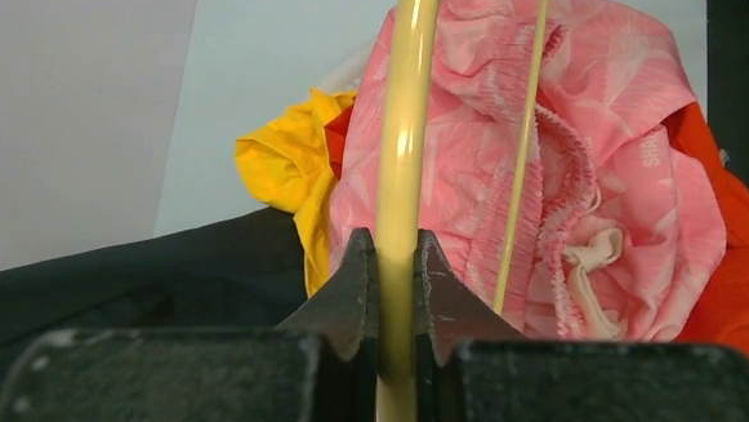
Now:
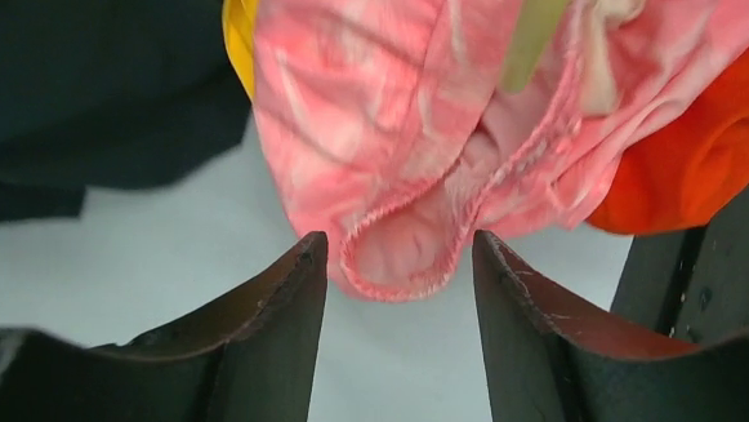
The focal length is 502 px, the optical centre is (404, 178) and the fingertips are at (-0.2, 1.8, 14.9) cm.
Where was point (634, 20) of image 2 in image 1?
[618, 259]
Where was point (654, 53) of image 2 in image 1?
[637, 292]
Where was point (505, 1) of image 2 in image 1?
[512, 263]
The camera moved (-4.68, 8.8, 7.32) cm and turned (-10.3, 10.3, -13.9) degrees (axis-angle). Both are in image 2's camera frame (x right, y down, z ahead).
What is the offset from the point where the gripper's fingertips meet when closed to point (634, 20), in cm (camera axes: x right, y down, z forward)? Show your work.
Same point in image 1: (618, 259)
Lens distortion: small
With the camera's turn undone = (618, 259) rotated by (10.3, -10.3, 13.9) degrees = (503, 202)
Parallax in y = 202 − 20 = 182 px
Pixels from centre = 202 − 178 = 24 px
Depth = (focal length × move down − pixels from centre × move ahead) / parallax = (502 × 8.8 − 24 × 7.32) / 182 = (4417.6 − 175.68) / 182 = 4241.92 / 182 = 23.3 cm
Right of the camera = (x − centre x) × depth / focal length = (634 − 404) × 23.3 / 502 = 10.7 cm
Down from the camera = (y − centre y) × depth / focal length = (20 − 178) × 23.3 / 502 = -7.3 cm
Offset = (right, down, depth) − fingertips = (10.7, -7.3, 23.3) − (-0.2, 1.8, 14.9) = (10.9, -9.1, 8.4) cm
Between the fingers? no
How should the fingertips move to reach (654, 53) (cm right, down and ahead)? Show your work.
Same point in image 1: (637, 292)
Lens distortion: small
With the camera's turn undone = (637, 292) rotated by (10.3, -10.3, 13.9) degrees = (510, 234)
Parallax in y = 234 − 53 = 181 px
Pixels from centre = 234 − 178 = 56 px
Depth = (focal length × move down − pixels from centre × move ahead) / parallax = (502 × 8.8 − 56 × 7.32) / 181 = (4417.6 − 409.92) / 181 = 4007.68 / 181 = 22.1 cm
Right of the camera = (x − centre x) × depth / focal length = (654 − 404) × 22.1 / 502 = 11.0 cm
Down from the camera = (y − centre y) × depth / focal length = (53 − 178) × 22.1 / 502 = -5.5 cm
Offset = (right, down, depth) − fingertips = (11.0, -5.5, 22.1) − (-0.2, 1.8, 14.9) = (11.2, -7.3, 7.2) cm
Between the fingers? no
